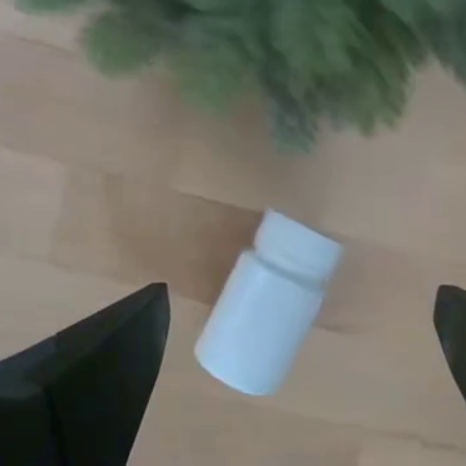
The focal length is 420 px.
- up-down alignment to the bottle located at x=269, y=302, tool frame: down by 1 in
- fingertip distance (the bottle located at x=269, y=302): 2 in
